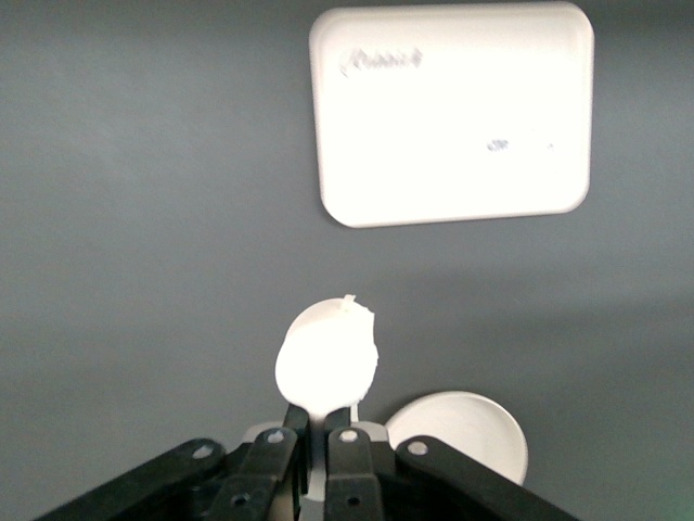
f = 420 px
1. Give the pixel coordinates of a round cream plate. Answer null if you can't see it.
(468, 434)
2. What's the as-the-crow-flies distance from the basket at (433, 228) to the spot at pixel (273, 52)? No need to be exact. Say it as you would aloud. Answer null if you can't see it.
null
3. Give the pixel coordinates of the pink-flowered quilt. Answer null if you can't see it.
null
